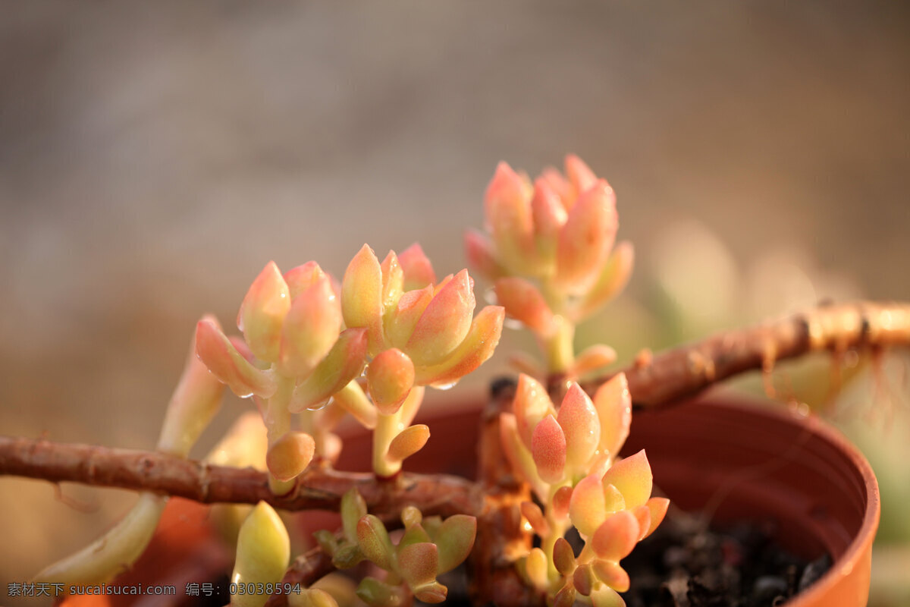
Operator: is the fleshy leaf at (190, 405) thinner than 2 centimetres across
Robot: yep
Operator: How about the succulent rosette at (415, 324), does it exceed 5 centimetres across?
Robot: nope
